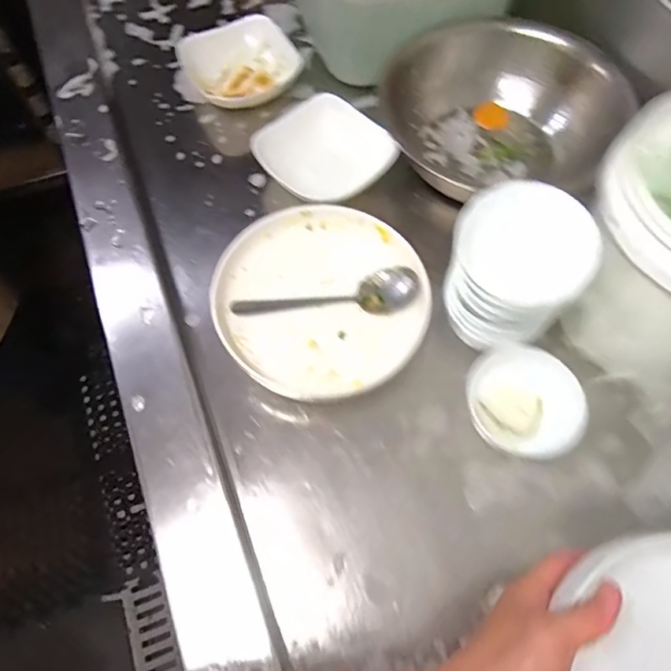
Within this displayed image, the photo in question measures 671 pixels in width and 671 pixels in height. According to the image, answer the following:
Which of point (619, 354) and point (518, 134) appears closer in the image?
point (619, 354)

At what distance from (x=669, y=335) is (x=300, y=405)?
1.220 ft

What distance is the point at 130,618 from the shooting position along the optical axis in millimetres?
1207

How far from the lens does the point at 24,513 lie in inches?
51.74

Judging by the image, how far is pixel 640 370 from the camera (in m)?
0.533

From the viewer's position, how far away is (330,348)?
56.3 cm

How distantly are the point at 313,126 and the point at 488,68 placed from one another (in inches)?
9.55

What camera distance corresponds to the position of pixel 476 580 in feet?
1.555

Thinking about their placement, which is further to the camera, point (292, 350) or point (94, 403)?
point (94, 403)

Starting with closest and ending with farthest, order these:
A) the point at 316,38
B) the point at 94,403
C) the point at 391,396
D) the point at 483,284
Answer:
the point at 483,284
the point at 391,396
the point at 316,38
the point at 94,403

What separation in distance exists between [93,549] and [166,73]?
107.8cm

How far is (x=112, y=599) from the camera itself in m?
1.234

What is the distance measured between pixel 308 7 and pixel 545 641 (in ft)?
2.758

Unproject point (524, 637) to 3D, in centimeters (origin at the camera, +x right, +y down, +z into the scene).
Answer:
(11.3, 18.2, 31.5)

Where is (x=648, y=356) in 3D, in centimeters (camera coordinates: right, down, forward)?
(31.6, 2.1, 52.7)

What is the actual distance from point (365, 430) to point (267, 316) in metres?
0.166

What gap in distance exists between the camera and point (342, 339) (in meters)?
0.568

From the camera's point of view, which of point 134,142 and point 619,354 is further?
point 134,142

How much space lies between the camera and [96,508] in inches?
50.68

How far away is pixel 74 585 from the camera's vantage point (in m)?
1.242

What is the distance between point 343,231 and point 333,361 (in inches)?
6.35

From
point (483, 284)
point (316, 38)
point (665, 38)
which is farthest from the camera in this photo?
point (316, 38)

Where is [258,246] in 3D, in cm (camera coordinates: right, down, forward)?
(-8.7, -10.1, 59.5)
